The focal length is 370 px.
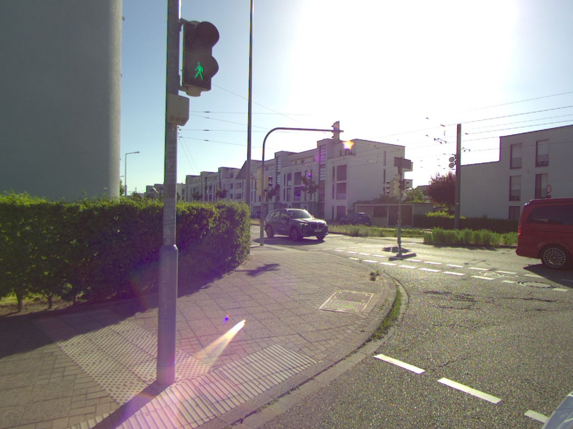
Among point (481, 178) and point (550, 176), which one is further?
point (481, 178)

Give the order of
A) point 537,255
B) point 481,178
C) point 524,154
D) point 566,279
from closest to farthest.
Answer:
point 566,279 → point 537,255 → point 524,154 → point 481,178

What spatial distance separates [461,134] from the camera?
34.7 m

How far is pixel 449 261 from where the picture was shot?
10.4 metres

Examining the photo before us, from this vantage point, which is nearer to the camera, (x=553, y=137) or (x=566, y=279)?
(x=566, y=279)

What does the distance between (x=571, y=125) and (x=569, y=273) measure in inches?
1161

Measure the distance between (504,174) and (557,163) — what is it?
179 inches

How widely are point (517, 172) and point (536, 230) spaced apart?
94.6 feet

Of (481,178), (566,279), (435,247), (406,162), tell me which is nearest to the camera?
(566,279)

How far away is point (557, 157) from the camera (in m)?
31.0

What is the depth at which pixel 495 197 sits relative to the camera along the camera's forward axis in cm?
3582

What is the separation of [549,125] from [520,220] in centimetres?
2821

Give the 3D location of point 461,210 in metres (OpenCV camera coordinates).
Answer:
(20.20, -0.48, 39.01)

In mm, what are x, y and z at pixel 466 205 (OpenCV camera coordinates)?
(20581, -885, 38684)

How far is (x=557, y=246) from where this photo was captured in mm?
9768

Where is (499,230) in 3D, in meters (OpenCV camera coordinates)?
(10.81, 0.73, 17.32)

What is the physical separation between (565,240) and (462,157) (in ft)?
91.4

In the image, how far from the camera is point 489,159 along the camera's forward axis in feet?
119

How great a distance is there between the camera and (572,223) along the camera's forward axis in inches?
371

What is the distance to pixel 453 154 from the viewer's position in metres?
35.3

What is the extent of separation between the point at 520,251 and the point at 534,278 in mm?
2750

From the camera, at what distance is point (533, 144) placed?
108ft

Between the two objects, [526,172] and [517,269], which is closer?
[517,269]
